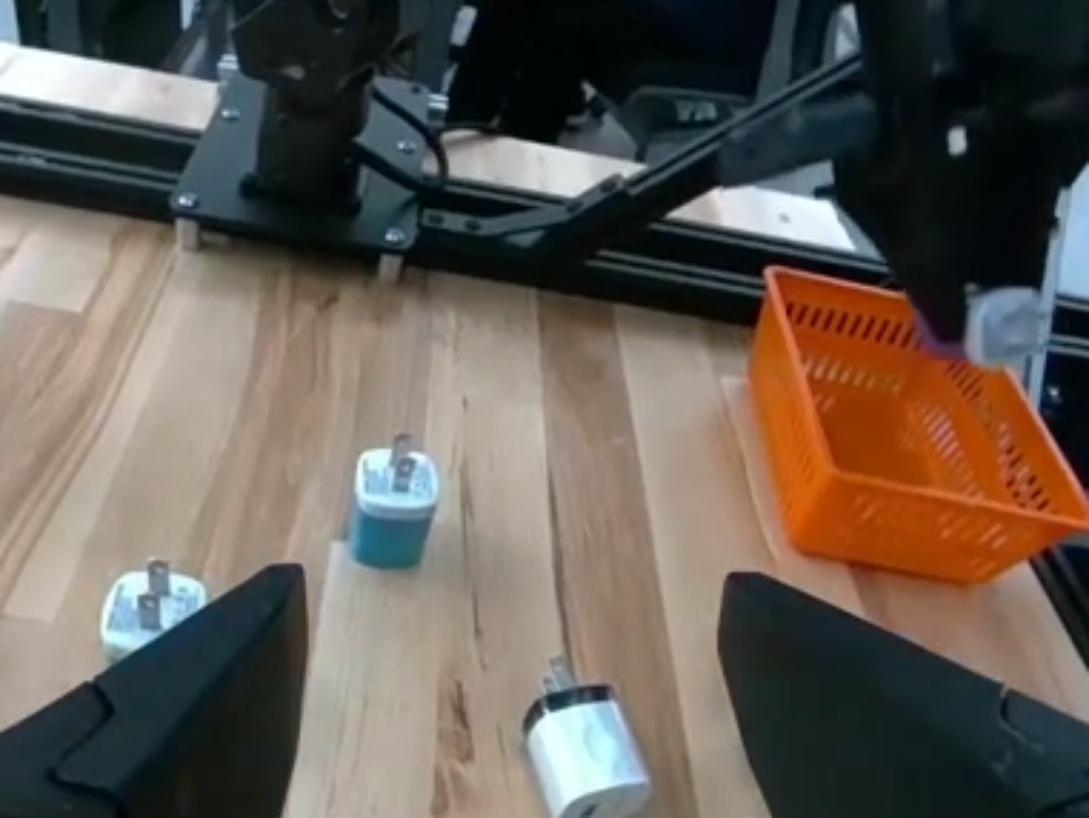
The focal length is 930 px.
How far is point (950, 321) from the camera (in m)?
0.34
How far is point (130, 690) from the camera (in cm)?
7.3
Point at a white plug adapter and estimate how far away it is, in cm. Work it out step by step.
Pixel: (575, 727)
Edge pixels: (530, 761), (626, 725)
Span in the image = sqrt((626 - 530)^2 + (761 - 725)^2) = 103 px
Physical span: about 3.2 cm
Depth = focal length * physical span / span in the image = 930 * 3.2 / 103 = 28.9 cm
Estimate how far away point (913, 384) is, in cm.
47.9
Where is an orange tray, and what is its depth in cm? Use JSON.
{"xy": [918, 456], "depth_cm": 46.3}
